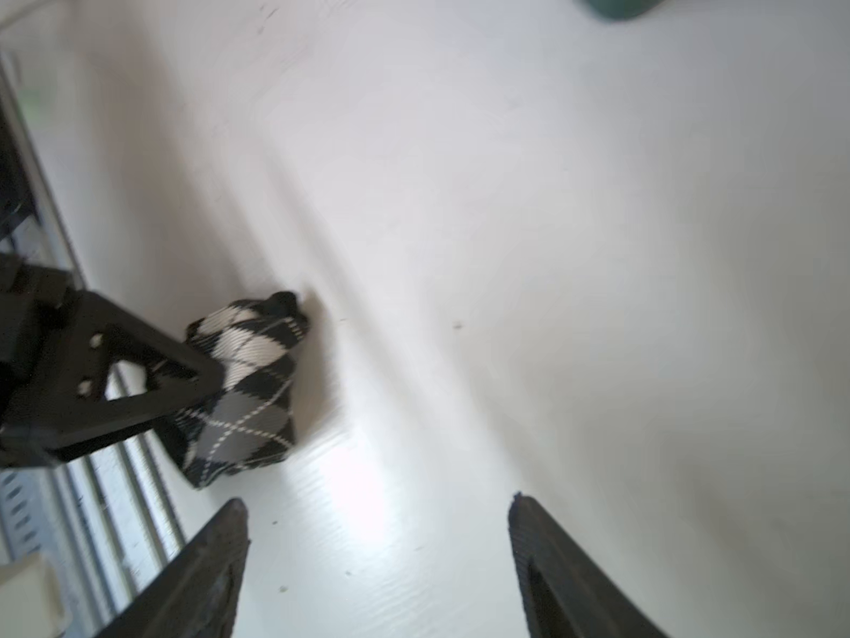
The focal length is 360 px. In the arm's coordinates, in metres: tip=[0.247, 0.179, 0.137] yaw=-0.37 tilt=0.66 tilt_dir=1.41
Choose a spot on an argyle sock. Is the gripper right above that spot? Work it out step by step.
Argyle sock: at (244, 391)
Spot straight below the gripper: (408, 442)
Gap right in the image ≈ -0.081 m
Gap up in the image ≈ 0.029 m
Image right, in the arm's axes = (cos(yaw), sin(yaw)) = (cos(-0.37), sin(-0.37)) = (0.932, -0.362)
Image up, in the arm's axes = (-sin(yaw), cos(yaw)) = (0.362, 0.932)
Move = gap right · image right + gap up · image up = -0.081 · (0.932, -0.362) + 0.029 · (0.362, 0.932) = (-0.065, 0.056) m
Goal = tip + move = (0.247, 0.179) + (-0.065, 0.056) = (0.182, 0.235) m
Length of the move = √((-0.065)² + 0.056²) = 0.086 m
Lined up (within 0.02 m)? 0.086 ≥ 0.02, so no
